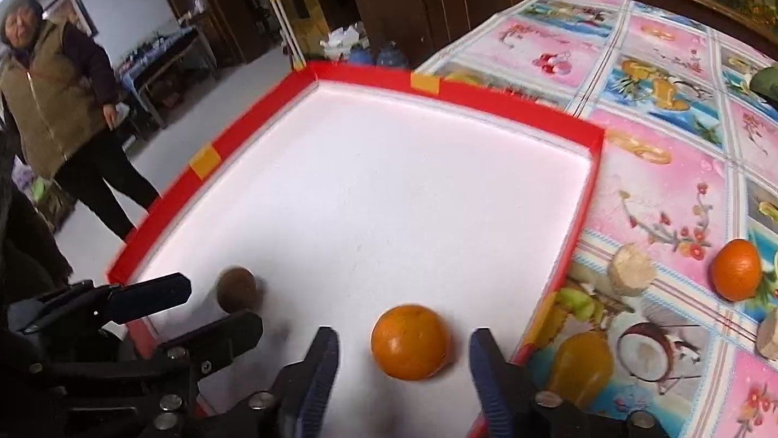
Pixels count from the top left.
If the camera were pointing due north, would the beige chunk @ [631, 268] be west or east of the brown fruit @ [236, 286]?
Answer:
east
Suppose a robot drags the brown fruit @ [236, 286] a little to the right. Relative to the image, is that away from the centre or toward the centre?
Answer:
toward the centre
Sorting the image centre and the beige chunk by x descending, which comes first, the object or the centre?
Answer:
the object
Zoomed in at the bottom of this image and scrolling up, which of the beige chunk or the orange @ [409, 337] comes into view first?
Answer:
the orange
